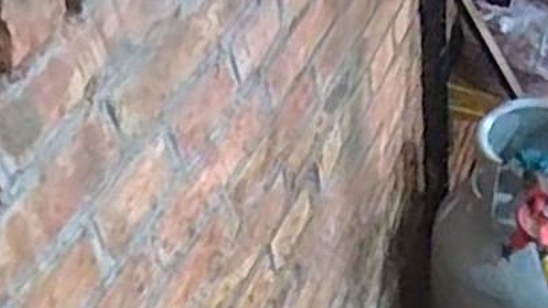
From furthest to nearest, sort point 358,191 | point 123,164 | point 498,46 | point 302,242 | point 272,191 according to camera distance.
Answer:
point 498,46 → point 358,191 → point 302,242 → point 272,191 → point 123,164

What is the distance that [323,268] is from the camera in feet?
3.937

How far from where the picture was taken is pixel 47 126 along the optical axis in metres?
0.609

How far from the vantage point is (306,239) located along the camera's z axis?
1112mm

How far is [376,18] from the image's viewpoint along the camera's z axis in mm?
1296

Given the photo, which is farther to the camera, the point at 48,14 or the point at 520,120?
the point at 520,120

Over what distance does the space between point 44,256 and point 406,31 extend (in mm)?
941

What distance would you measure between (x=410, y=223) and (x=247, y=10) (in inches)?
33.02

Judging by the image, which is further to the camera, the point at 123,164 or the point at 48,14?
the point at 123,164

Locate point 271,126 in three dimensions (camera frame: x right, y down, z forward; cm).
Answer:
(-0.2, -2.9, 96.5)

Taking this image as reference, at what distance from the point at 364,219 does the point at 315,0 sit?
42.9 cm

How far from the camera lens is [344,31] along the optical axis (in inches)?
45.95

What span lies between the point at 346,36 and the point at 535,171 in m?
0.427

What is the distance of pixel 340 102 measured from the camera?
3.875 ft

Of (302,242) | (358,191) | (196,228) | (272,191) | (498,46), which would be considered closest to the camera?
(196,228)

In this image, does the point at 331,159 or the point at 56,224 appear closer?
the point at 56,224

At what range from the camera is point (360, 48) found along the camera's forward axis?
4.069ft

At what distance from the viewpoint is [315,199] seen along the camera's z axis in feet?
3.653

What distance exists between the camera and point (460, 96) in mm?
1702

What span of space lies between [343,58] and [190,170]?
43.3 cm

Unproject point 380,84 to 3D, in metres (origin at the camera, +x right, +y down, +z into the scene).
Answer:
(0.157, -0.102, 1.331)

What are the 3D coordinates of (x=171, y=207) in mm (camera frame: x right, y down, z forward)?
(-85, 45, 777)

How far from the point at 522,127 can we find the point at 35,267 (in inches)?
37.41
